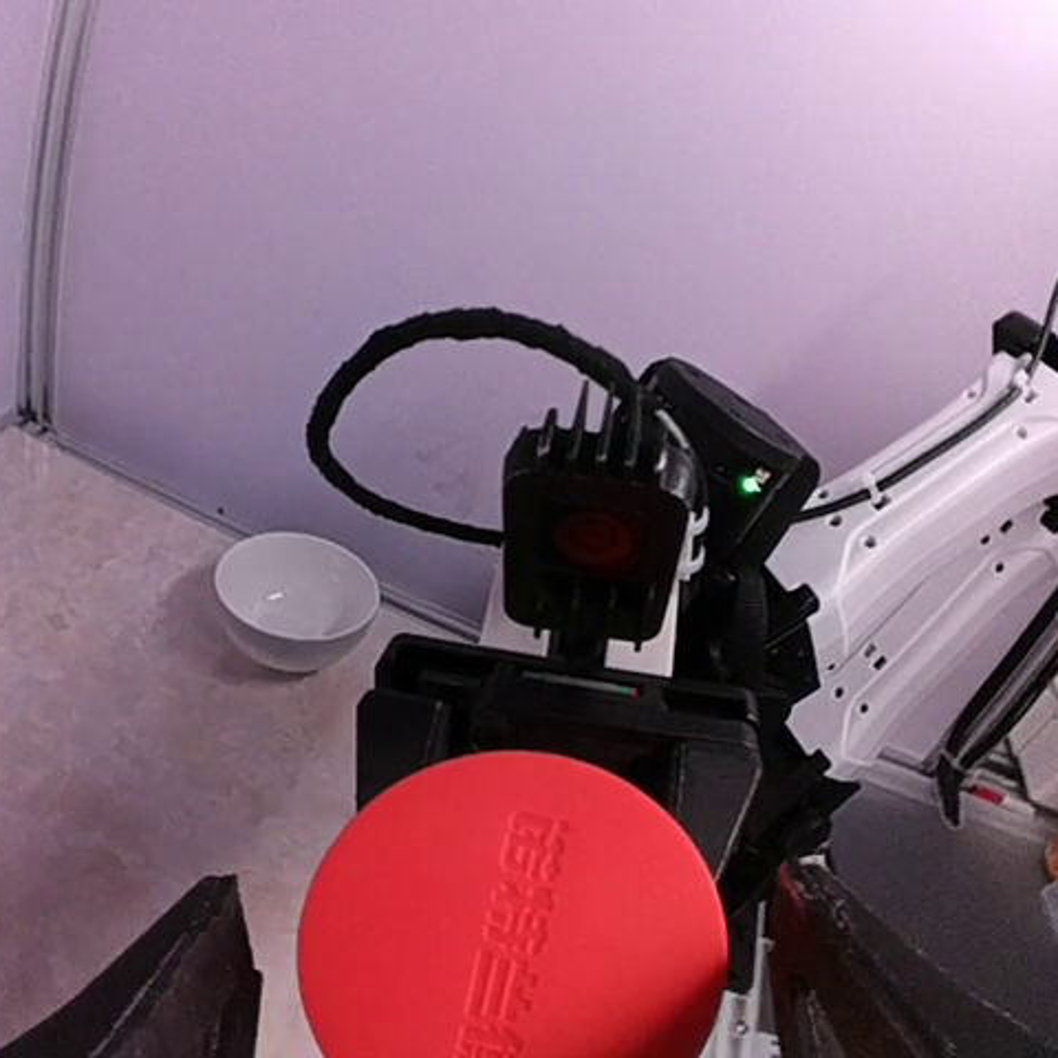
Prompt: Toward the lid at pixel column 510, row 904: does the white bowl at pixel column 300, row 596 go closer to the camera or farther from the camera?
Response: closer

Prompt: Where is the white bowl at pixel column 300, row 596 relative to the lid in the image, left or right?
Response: left

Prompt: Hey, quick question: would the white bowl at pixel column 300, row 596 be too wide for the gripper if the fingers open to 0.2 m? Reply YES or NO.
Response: NO

